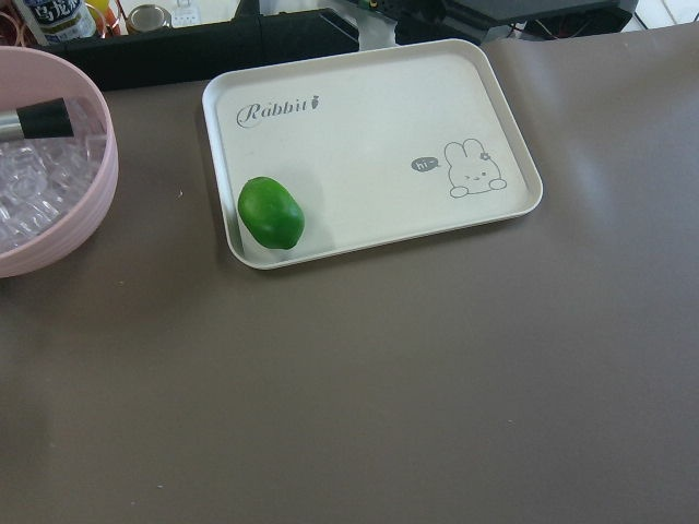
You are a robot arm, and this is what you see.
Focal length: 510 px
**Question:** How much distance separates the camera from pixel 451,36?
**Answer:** I'd say 579 millimetres.

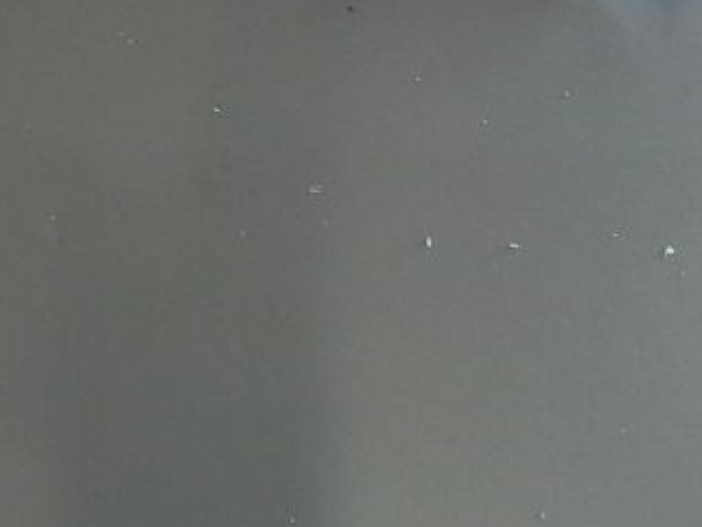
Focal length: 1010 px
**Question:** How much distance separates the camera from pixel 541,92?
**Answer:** I'd say 338 millimetres.

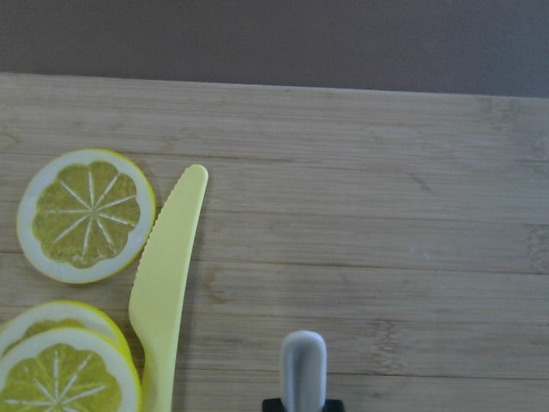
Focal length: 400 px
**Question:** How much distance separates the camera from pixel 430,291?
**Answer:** I'd say 180 millimetres.

